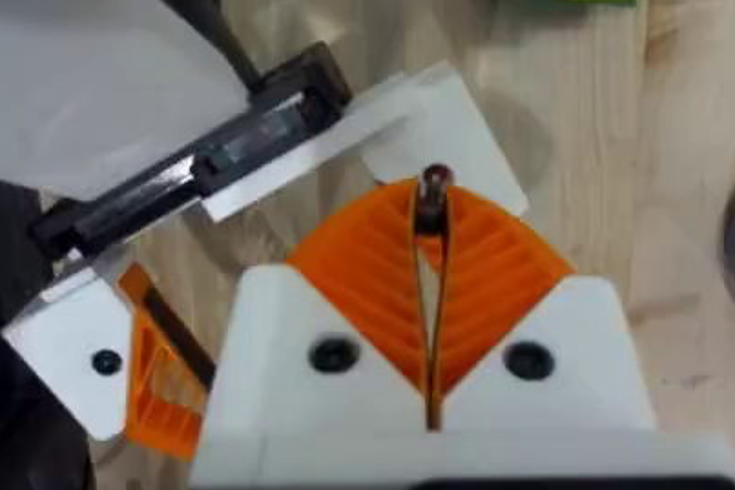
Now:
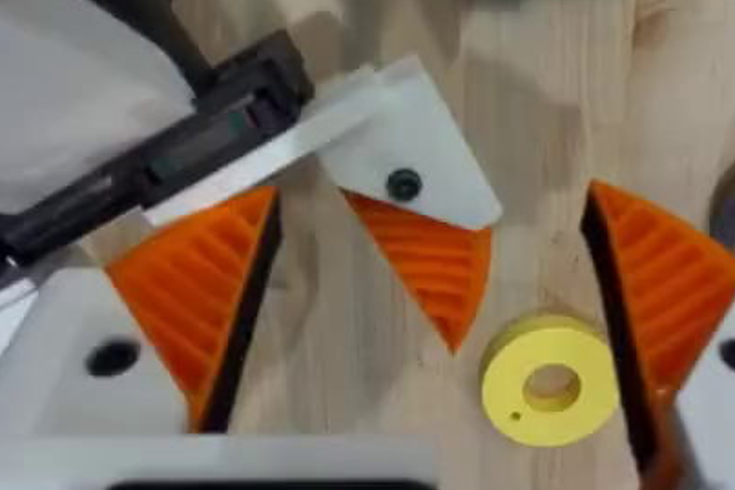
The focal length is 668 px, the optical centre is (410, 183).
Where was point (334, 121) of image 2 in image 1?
[375, 117]
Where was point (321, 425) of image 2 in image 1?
hidden
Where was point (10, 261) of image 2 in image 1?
[73, 250]
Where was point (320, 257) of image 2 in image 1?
hidden
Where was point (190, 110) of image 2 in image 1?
[246, 106]
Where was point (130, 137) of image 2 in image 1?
[193, 132]
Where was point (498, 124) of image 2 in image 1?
[517, 139]
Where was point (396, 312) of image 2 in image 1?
hidden
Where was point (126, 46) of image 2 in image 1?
[195, 48]
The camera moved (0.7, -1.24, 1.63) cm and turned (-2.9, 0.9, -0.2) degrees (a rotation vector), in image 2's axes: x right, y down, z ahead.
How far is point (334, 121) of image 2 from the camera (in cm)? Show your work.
Same point in image 1: (375, 117)
Lens distortion: small
Without the rotation = (375, 117) rotated by (2.9, -0.9, 0.2) degrees = (365, 82)
Disparity in y = 82 - 121 = -39 px
Pixels from centre = 82 - 183 = -101 px
Depth = (focal length * move down - pixels from centre * move ahead) / disparity = (668 * (-1.24) - (-101) * 1.63) / (-39) = (-828.32 - (-164.63)) / (-39) = -663.69 / (-39) = 17.0 cm
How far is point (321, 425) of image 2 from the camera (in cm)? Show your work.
Same point in image 1: hidden, so can't triangulate
Depth by eye ~ 43.6 cm
